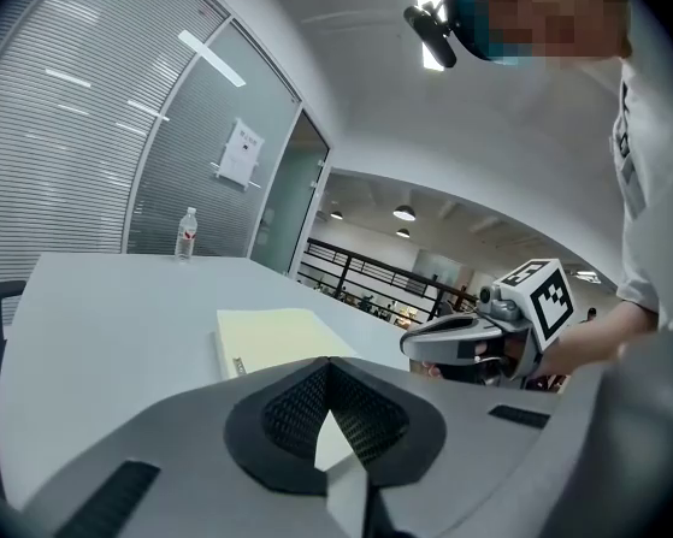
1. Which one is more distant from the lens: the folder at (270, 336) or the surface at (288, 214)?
the surface at (288, 214)
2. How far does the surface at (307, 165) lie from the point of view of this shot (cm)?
222.2 cm
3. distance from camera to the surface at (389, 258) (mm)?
4877 mm
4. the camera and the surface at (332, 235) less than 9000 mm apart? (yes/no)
yes
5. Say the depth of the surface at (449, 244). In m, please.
4.490 m
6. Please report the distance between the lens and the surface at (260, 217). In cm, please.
167.9 cm
